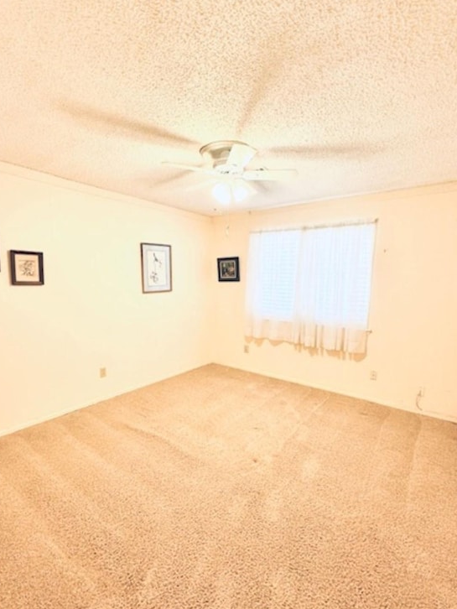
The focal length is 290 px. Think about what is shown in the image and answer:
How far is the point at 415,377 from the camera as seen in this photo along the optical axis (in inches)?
117

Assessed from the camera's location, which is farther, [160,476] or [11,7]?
[160,476]

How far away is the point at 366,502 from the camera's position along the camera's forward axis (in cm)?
176

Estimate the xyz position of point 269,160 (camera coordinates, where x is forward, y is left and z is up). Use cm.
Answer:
(232, -33, 114)

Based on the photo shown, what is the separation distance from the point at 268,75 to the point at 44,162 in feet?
6.70

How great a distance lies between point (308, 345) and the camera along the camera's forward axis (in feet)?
11.8

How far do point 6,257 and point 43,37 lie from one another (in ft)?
6.24

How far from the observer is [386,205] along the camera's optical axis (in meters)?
3.08

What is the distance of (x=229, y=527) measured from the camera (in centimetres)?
158

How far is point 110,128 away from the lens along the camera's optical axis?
1838 millimetres

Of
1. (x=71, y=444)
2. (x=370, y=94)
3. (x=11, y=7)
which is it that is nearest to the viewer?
(x=11, y=7)

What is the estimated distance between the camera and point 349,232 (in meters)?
3.26

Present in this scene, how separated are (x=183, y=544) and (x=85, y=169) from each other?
2843 mm

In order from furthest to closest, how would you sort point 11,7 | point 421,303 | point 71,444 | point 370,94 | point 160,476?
point 421,303, point 71,444, point 160,476, point 370,94, point 11,7

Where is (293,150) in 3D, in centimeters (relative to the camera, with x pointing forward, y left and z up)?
(213, -47, 111)

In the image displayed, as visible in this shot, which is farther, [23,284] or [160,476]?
[23,284]

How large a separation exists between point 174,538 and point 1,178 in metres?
2.93

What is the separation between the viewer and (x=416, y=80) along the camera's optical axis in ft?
4.40

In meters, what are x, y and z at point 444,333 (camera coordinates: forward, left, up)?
(2.82, -2.11, -0.29)

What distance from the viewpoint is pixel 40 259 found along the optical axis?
105 inches

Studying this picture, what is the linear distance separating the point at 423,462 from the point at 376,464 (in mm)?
370

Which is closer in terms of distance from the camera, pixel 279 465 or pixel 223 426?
pixel 279 465

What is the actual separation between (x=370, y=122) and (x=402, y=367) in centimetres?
241
